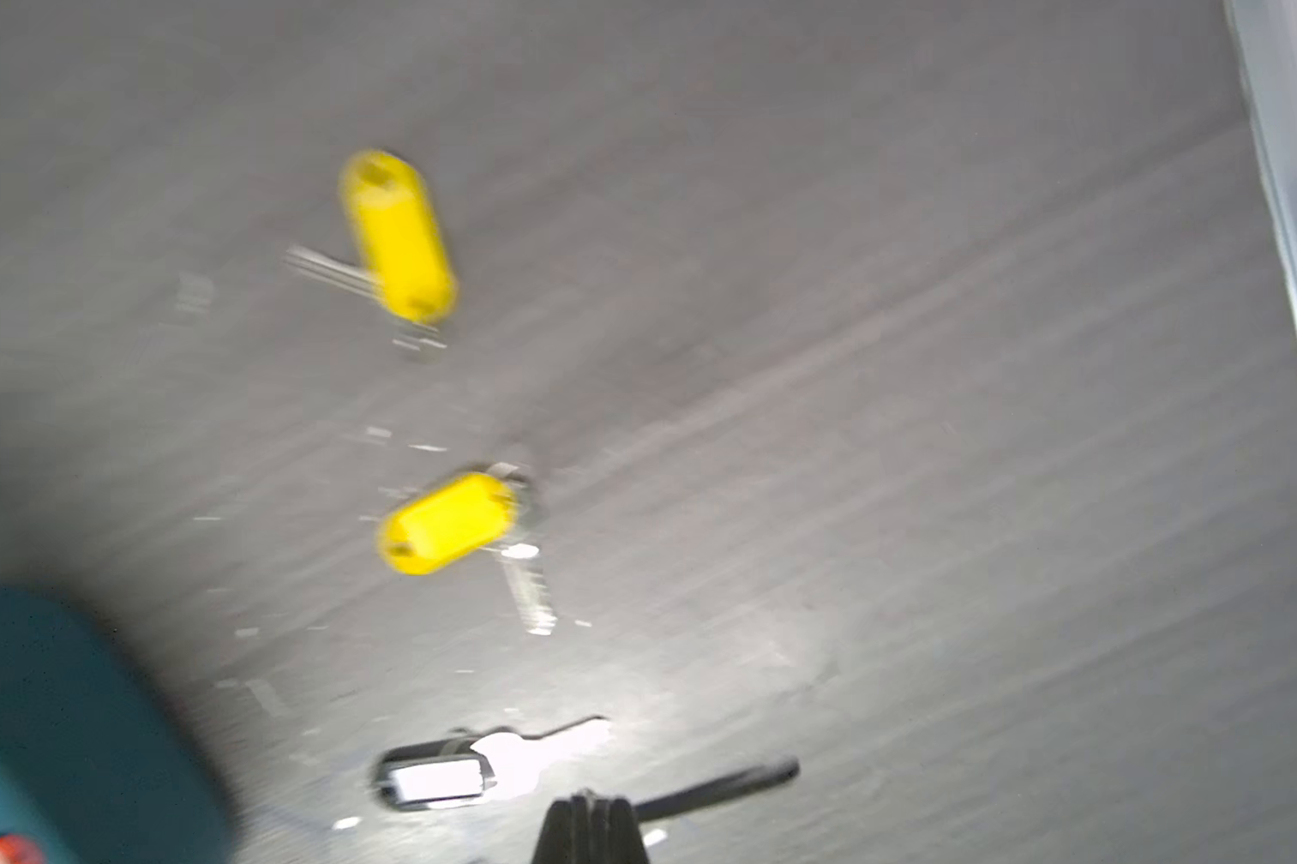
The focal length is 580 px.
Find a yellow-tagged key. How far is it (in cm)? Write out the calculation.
Position in the image: (383, 189)
Opposite edges: (362, 251), (436, 223)
Apparent span = sqrt((436 - 362)**2 + (251 - 223)**2) = 79 px
True span ~ 2.5 cm
Depth = focal length * true span / apparent span = 580 * 2.5 / 79 = 18.4 cm
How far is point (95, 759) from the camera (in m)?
0.183
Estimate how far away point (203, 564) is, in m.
0.211
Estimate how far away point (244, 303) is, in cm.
19.5
